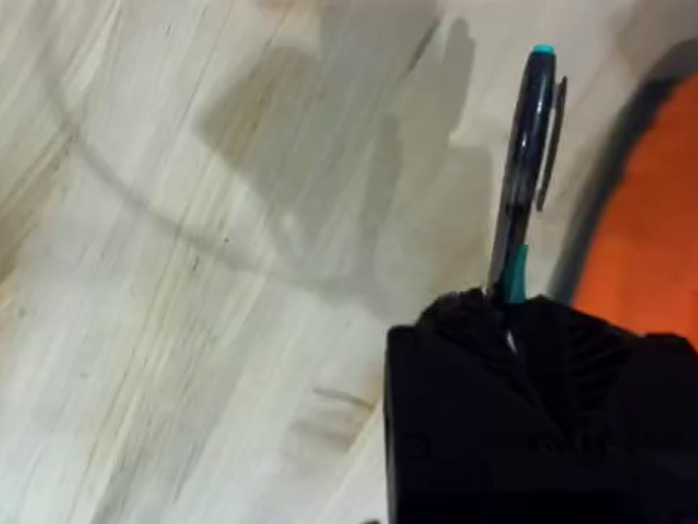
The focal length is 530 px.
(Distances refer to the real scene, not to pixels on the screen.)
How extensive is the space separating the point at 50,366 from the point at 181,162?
15.4 cm

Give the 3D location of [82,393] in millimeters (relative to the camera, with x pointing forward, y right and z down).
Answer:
(342, -167, 83)

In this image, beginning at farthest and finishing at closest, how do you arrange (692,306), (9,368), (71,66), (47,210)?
(9,368) → (47,210) → (71,66) → (692,306)

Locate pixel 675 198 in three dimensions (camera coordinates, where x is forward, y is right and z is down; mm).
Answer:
(239, 152, -30)

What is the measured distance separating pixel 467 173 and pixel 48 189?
230mm

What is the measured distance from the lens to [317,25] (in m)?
0.27

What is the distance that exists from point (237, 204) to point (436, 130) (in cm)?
11.9

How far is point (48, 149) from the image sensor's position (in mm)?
285

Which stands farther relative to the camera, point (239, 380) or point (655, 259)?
point (239, 380)

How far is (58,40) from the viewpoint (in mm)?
266

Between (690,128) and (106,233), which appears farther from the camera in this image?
(106,233)

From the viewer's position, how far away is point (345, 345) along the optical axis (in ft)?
1.12

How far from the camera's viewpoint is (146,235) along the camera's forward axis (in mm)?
306

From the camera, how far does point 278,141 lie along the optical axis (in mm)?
291

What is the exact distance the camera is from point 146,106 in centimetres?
28.0

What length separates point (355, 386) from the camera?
35.4 cm

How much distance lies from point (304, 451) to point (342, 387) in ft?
0.19

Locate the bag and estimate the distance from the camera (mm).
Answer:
(674, 204), 240 mm

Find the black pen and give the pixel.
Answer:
(525, 160)
